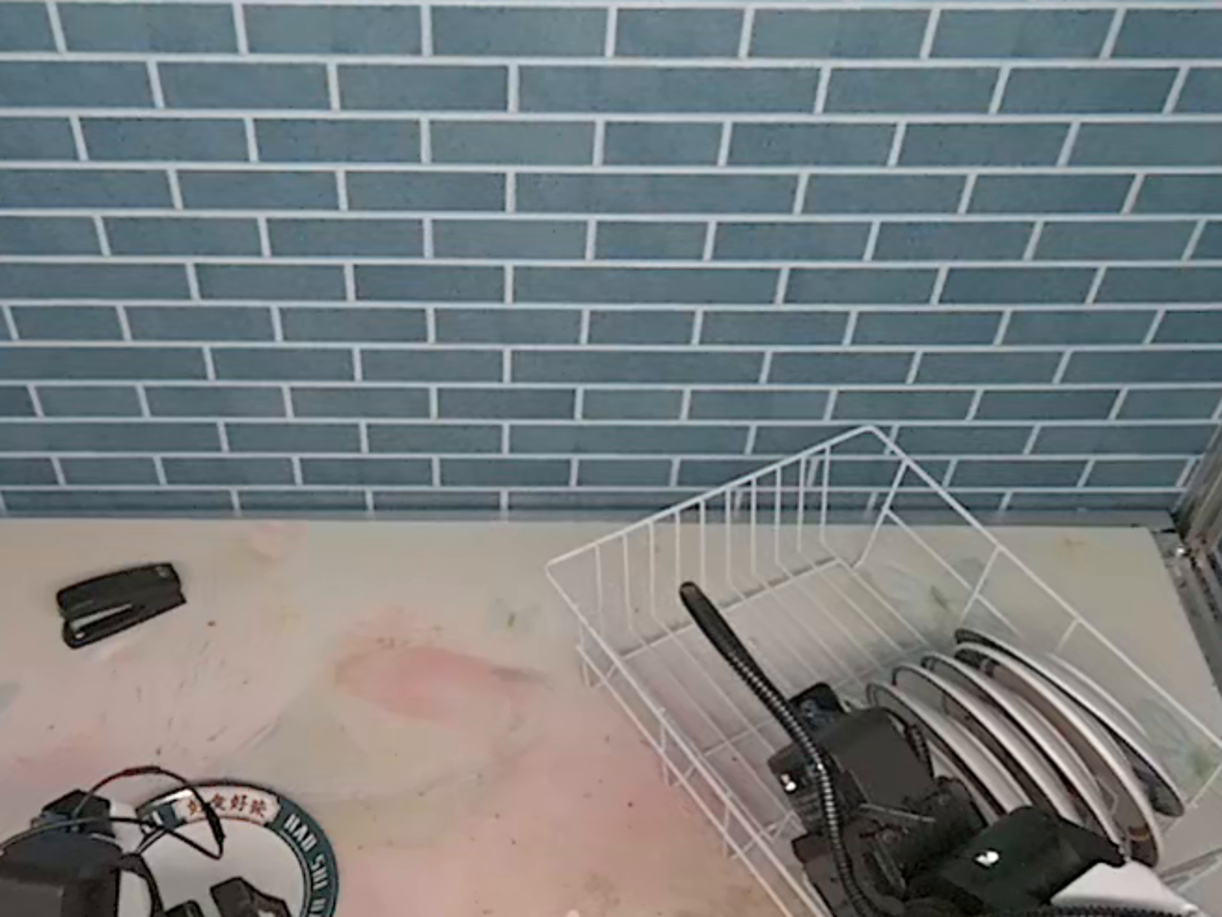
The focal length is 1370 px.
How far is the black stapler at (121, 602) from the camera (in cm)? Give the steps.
Edge pixels: (56, 623), (186, 580)
Real size ~ 11.0 cm
Apparent size = sqrt((186 - 56)**2 + (623 - 580)**2) = 137 px
Depth = focal length * real size / apparent size = 1370 * 11.0 / 137 = 110.0 cm
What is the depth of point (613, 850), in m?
1.035
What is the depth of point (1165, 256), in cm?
106.8
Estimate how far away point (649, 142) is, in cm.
98.8
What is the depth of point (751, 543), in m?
1.146
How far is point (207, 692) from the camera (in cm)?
111.9
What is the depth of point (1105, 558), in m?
1.234
